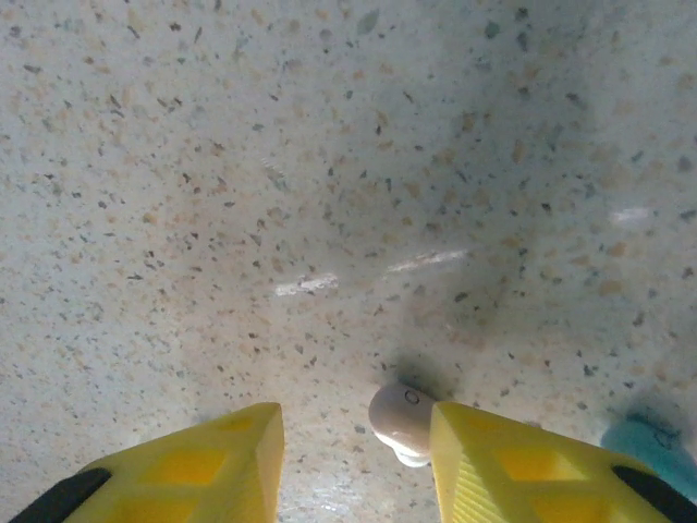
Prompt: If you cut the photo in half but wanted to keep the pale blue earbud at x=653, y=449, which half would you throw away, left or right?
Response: Left.

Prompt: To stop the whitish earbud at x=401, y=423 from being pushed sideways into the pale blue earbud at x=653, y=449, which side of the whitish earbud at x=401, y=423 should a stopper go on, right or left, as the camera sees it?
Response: Right.

